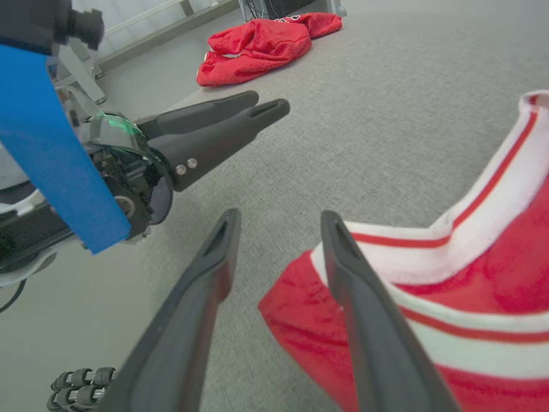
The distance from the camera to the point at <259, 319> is 15 centimetres.
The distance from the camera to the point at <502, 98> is 21 centimetres.
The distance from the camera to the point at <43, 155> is 9 centimetres.
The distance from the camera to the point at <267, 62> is 35 centimetres.
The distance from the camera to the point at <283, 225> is 18 centimetres.
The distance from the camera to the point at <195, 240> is 20 centimetres.
